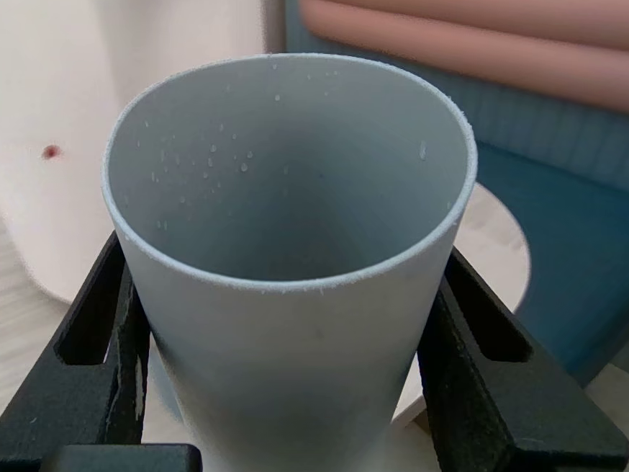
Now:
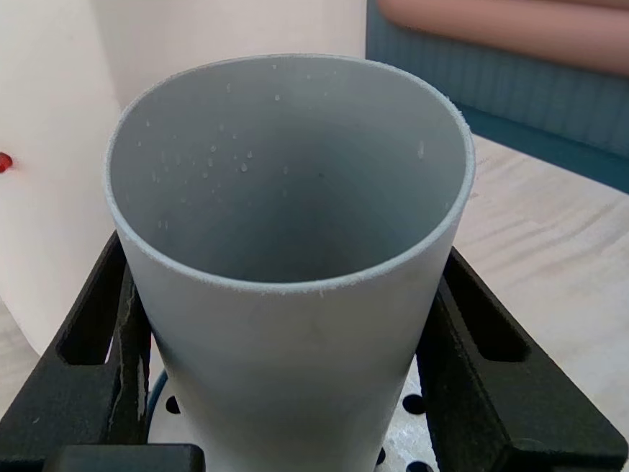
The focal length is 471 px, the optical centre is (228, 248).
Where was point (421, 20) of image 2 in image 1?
[337, 33]
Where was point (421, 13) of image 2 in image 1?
[337, 27]
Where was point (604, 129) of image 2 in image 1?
[485, 126]
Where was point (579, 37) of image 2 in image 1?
[460, 51]
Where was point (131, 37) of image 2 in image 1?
[132, 78]
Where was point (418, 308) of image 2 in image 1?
on the gripper
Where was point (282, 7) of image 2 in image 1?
[216, 57]
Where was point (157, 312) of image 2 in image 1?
on the gripper
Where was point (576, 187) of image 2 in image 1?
hidden
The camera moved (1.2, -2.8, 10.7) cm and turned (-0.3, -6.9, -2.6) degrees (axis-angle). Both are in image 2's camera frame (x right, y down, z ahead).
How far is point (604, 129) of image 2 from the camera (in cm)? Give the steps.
Same point in image 1: (485, 126)
Lens distortion: too large to triangulate
Depth ≈ 87.2 cm
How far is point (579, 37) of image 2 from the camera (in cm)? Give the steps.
Same point in image 1: (460, 51)
Lens distortion: too large to triangulate
Depth ≈ 81.0 cm
